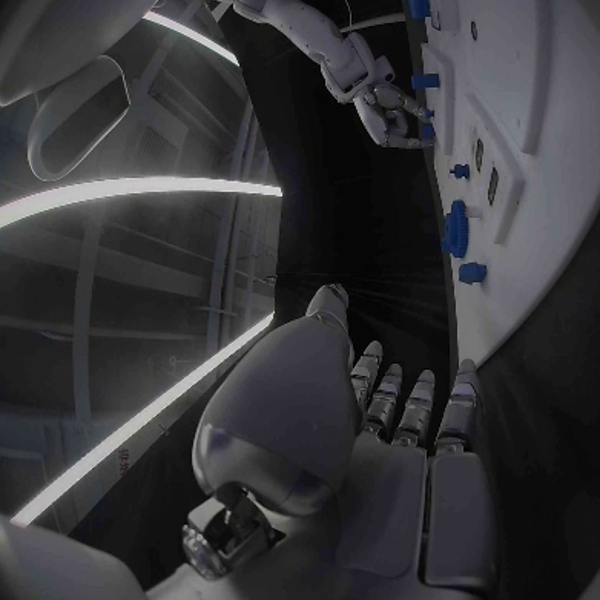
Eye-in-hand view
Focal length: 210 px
Is the spot at pixel <454, 149> nearer to the camera than the spot at pixel <212, 221>, or the other way round?
(a) the spot at pixel <454, 149> (b) the spot at pixel <212, 221>
-> a
Need depth of the spot at pixel <157, 152> from the camera.
(a) 1.7 m (b) 0.9 m
-> a
Out of the spot at pixel <459, 148> and the spot at pixel <149, 163>, which one is the farther away?
(a) the spot at pixel <459, 148> (b) the spot at pixel <149, 163>
-> b
So is the spot at pixel <184, 327> further from the camera than 1 m, would you say?
(a) Yes (b) No
-> a
